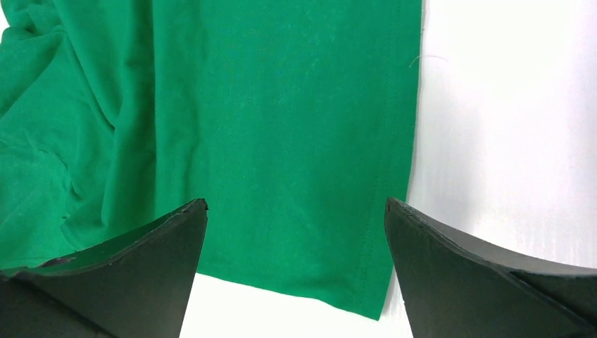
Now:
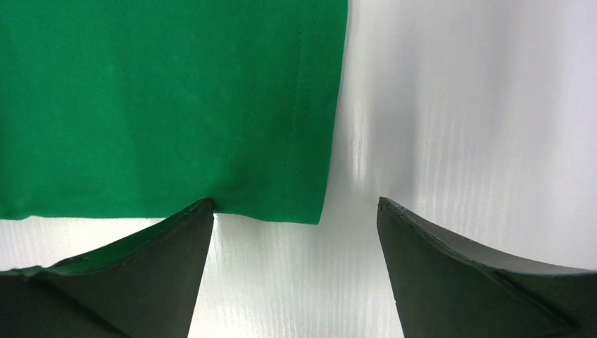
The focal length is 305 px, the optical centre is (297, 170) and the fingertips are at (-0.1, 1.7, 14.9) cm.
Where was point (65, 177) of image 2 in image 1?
[214, 248]
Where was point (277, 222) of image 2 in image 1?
[346, 311]
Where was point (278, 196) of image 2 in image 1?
[349, 291]
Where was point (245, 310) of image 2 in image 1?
out of view
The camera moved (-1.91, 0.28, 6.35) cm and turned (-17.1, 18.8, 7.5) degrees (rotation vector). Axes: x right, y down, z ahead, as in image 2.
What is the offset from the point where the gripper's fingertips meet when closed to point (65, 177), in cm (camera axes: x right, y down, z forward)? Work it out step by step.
In image 1: (214, 248)
Lens distortion: small, but there's too little parallax to triangulate reliably
Estimated depth ≈ 15.3 cm
Right of the camera = (x - centre x) × depth / focal length = (65 - 297) × 15.3 / 305 = -11.6 cm
Down from the camera = (y - centre y) × depth / focal length = (177 - 170) × 15.3 / 305 = 0.4 cm
Offset = (right, down, depth) - fingertips = (-11.6, 0.4, 15.3) - (-0.1, 1.7, 14.9) = (-11.5, -1.3, 0.4) cm
Between the fingers? no
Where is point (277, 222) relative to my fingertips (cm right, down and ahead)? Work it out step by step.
In image 1: (346, 311)
Lens distortion: small
Corrected for the turn = (346, 311) rotated by (17.1, -18.8, -7.5) degrees = (256, 210)
Parallax in x = 256 - 277 = -21 px
Pixels from centre = 256 - 297 = -41 px
Depth = (focal length × move right - pixels from centre × move ahead) / parallax = (305 × (-1.91) - (-41) × 6.35) / (-21) = (-582.55 - (-260.35)) / (-21) = -322.2 / (-21) = 15.3 cm
Right of the camera = (x - centre x) × depth / focal length = (277 - 297) × 15.3 / 305 = -1.0 cm
Down from the camera = (y - centre y) × depth / focal length = (222 - 170) × 15.3 / 305 = 2.6 cm
Offset = (right, down, depth) - fingertips = (-1.0, 2.6, 15.3) - (-0.1, 1.7, 14.9) = (-0.9, 0.9, 0.4) cm
Between the fingers? yes
